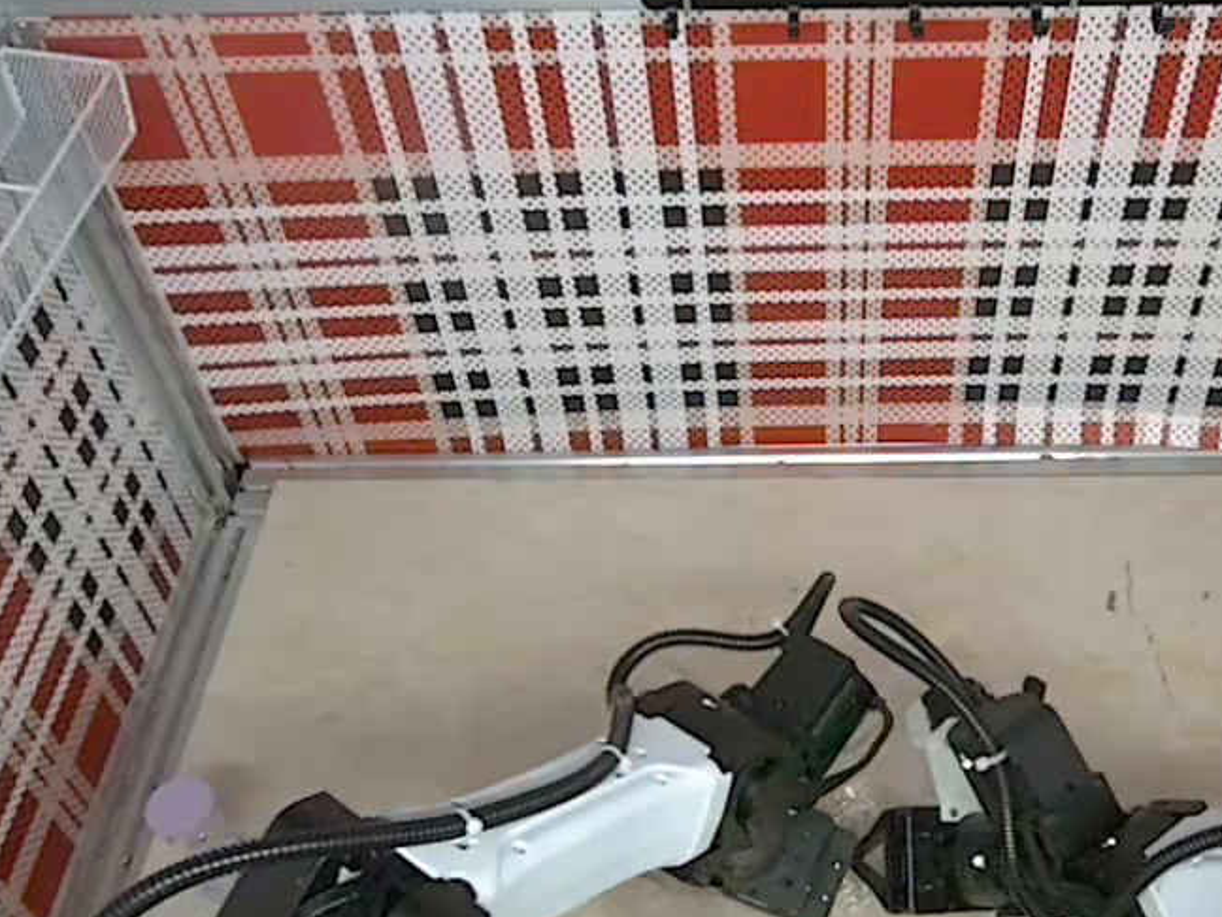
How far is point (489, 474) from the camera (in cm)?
130.1
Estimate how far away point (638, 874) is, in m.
0.63
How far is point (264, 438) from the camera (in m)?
1.26
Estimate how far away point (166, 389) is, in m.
1.16
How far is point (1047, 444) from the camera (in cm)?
127.7
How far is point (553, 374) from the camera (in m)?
1.23
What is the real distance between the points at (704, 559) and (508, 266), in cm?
28.8
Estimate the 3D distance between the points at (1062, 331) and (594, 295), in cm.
40.1
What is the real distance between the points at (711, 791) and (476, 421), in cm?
71.1
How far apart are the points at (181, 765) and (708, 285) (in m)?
0.56
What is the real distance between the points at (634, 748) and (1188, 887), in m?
0.27
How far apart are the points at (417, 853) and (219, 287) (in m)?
0.78
